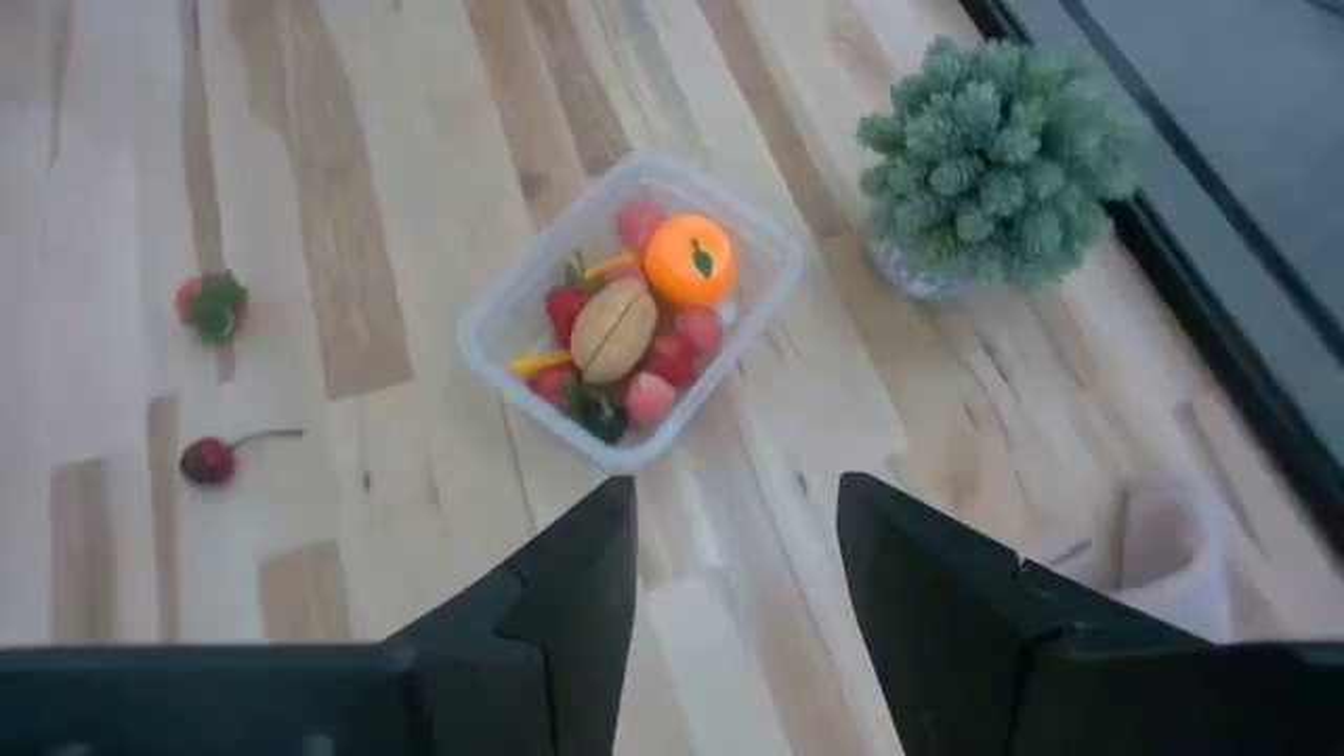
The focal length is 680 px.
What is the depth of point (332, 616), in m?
0.326
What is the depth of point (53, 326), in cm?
36.5
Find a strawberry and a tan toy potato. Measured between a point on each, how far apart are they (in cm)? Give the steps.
Strawberry: at (568, 297), depth ≈ 37.9 cm
Tan toy potato: at (618, 318), depth ≈ 34.9 cm
Difference in the image plane ≈ 3.4 cm
Depth difference = 37.9 − 34.9 = 3.0 cm
Total distance = √(difference in the image plane² + depth difference²) = √(3.4² + 3.0²) = 4.5 cm
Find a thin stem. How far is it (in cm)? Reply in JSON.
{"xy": [282, 431], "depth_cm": 35.8}
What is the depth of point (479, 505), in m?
0.357
